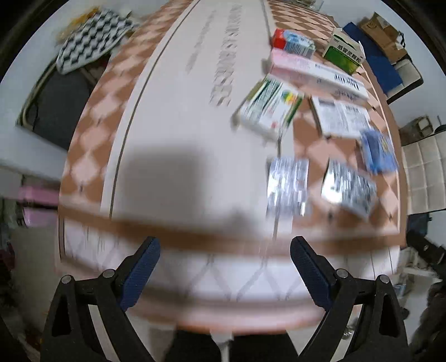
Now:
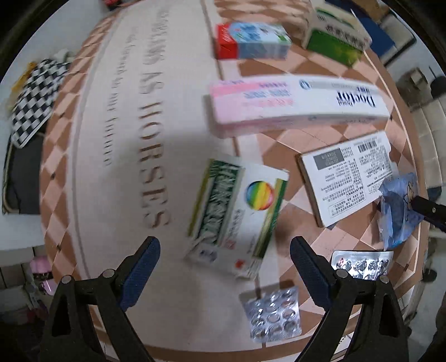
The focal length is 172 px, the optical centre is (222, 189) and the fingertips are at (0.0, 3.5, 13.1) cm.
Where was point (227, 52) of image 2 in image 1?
[279, 44]
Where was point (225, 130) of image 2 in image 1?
[274, 71]
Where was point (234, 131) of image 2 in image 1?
[278, 73]
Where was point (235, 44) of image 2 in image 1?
[284, 41]
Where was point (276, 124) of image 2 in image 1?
[300, 78]
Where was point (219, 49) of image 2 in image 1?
[273, 42]
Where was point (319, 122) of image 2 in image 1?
[322, 87]
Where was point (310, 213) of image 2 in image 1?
[314, 126]
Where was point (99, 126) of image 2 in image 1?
[185, 52]
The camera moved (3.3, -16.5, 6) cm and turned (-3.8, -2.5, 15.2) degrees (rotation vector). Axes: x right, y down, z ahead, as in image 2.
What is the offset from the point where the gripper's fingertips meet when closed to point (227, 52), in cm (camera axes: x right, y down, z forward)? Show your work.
Match in image 1: (279, 44)
Lens distortion: too large to triangulate
Depth ≈ 15.0 cm
Right of the camera ≈ 0.5 cm
Down from the camera ≈ -15.7 cm
From the fingertips = (right, down, depth) - fingertips = (0.5, -15.7, 15.0) - (0.0, 3.5, 13.1) = (0.5, -19.2, 1.9) cm
Would closing now pinch that exact spot? no
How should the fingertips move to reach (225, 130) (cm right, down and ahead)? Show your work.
Match in image 1: (274, 71)
Lens distortion: too large to triangulate
Depth ≈ 13.8 cm
Right of the camera ≈ 0.2 cm
Down from the camera ≈ -4.9 cm
From the fingertips = (right, down, depth) - fingertips = (0.2, -4.9, 13.8) - (0.0, 3.5, 13.1) = (0.2, -8.4, 0.7) cm
Would closing now pinch that exact spot? no
